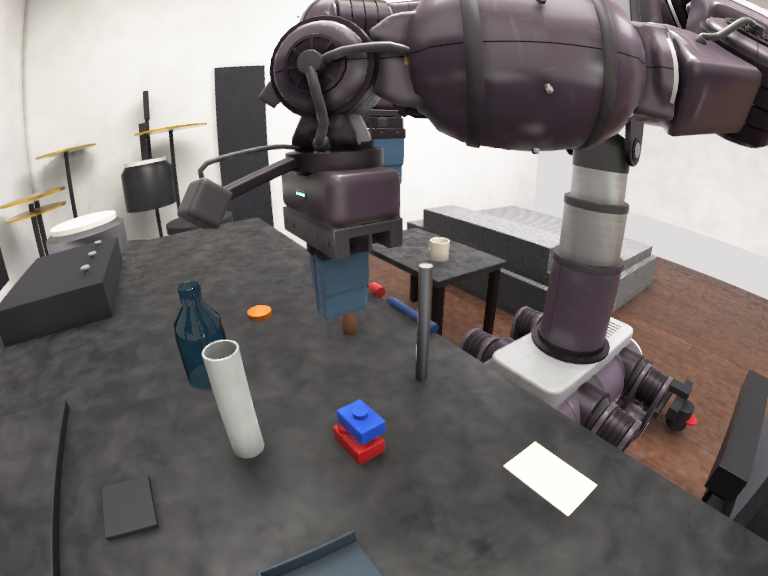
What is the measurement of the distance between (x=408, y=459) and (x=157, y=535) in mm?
267

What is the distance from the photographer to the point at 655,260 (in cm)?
251.0

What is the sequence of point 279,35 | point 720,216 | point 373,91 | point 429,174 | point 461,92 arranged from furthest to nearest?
point 720,216 → point 429,174 → point 279,35 → point 373,91 → point 461,92

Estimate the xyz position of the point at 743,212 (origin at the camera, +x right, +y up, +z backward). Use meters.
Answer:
(5.069, 1.064, -3.616)

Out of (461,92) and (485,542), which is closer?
(461,92)

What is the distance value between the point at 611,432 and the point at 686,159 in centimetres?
580.6

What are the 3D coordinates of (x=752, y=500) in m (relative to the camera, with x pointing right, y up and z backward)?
(0.465, -0.268, -0.264)

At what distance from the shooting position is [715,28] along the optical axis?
0.166 m

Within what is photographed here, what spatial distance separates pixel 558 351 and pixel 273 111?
95.55 inches

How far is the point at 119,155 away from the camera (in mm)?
1921

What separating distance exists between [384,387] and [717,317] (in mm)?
2911

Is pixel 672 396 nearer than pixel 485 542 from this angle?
No

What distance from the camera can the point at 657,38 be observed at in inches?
6.34

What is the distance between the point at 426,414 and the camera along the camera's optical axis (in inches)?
17.14

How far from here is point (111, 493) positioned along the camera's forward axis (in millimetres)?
284

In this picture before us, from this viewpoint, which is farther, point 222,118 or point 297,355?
point 222,118

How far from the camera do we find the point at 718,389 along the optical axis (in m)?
1.383

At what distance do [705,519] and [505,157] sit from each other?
13.382ft

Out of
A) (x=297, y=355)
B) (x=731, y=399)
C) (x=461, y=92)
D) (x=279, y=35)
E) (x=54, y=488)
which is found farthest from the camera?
(x=279, y=35)

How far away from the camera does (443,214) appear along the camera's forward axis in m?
2.599

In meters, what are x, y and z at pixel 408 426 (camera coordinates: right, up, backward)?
(0.028, -0.158, -0.417)

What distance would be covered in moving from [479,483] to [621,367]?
66.9 cm

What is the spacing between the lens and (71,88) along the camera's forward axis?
1.569 m
